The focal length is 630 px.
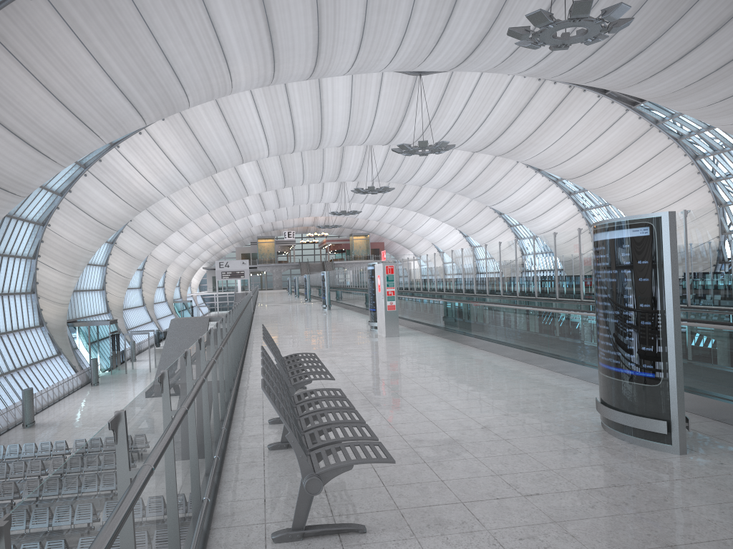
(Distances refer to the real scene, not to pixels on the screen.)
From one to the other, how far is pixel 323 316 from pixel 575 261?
15.1 meters

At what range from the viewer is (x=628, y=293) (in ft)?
17.1

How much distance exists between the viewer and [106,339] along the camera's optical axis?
47.8 metres

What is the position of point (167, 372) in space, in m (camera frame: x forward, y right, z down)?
(2.99, -0.94, 0.46)

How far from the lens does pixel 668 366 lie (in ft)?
16.2

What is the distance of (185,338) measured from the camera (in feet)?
87.5

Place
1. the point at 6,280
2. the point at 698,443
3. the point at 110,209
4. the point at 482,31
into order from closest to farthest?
the point at 698,443
the point at 482,31
the point at 6,280
the point at 110,209

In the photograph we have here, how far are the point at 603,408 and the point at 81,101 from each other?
2420cm

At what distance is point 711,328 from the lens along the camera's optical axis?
6.06 m

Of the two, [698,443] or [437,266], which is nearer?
[698,443]

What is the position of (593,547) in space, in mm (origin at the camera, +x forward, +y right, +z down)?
(3327, 1191, 1435)

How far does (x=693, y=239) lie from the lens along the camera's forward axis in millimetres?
8509

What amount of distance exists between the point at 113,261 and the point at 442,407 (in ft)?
190

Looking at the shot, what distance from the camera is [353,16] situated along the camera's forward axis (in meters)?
25.5

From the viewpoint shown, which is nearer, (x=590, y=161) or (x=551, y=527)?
(x=551, y=527)

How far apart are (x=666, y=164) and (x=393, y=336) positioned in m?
38.7

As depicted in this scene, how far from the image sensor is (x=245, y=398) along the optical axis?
8.09 meters

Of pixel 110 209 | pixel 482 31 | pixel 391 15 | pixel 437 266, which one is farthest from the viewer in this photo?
pixel 110 209

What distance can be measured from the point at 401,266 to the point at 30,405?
63.4 ft

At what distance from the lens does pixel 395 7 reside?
25.5m

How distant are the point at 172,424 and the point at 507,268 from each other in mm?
13039

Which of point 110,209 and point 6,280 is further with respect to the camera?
point 110,209

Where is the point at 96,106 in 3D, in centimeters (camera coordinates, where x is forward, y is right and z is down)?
(2505, -1067, -665)
